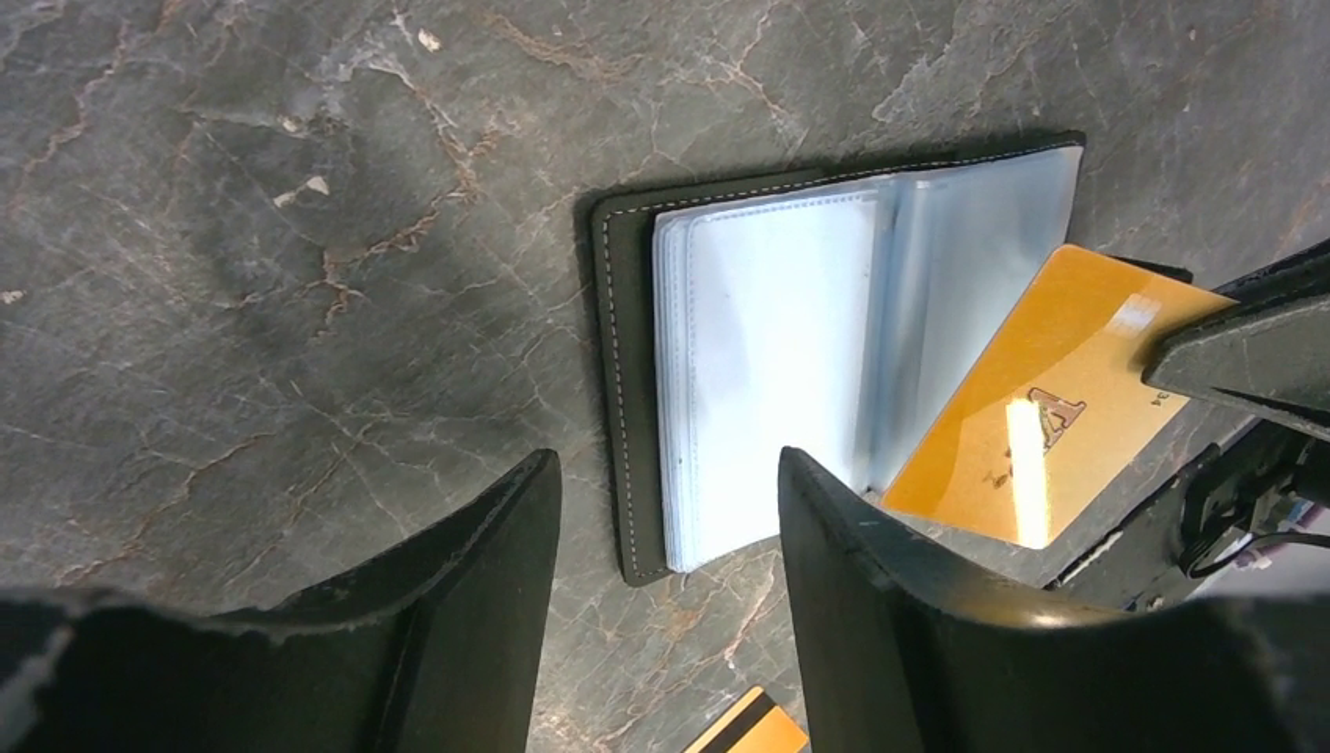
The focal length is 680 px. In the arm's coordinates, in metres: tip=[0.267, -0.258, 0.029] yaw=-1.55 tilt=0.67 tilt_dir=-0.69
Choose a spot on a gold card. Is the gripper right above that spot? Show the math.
Gold card: at (1050, 416)
Spot straight below the gripper: (636, 433)
Gap right in the picture ≈ 0.093 m
Gap up in the picture ≈ 0.001 m
Picture right, in the arm's axes = (cos(yaw), sin(yaw)) = (cos(-1.55), sin(-1.55)) = (0.021, -1.000)
Picture up, in the arm's axes = (-sin(yaw), cos(yaw)) = (1.000, 0.021)
Move = gap right × picture right + gap up × picture up = 0.093 × (0.021, -1.000) + 0.001 × (1.000, 0.021) = (0.003, -0.093) m
Target = tip + move = (0.267, -0.258) + (0.003, -0.093) = (0.270, -0.351) m
Length of the move = √(0.003² + (-0.093)²) = 0.093 m
Lined up (within 0.02 m)? 0.093 ≥ 0.02, so no
